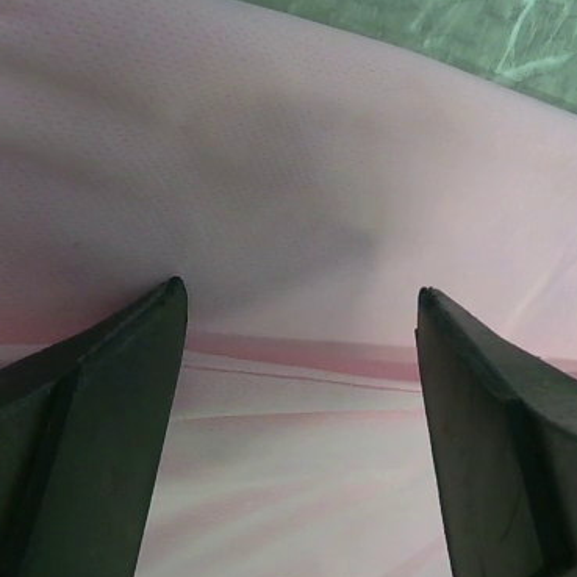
**does the tool need to go right to center on the pink cloth @ (63, 129)
(Y/N)**
N

**After going 1 in forward, am I still short of the pink cloth @ (63, 129)? (Y/N)**
N

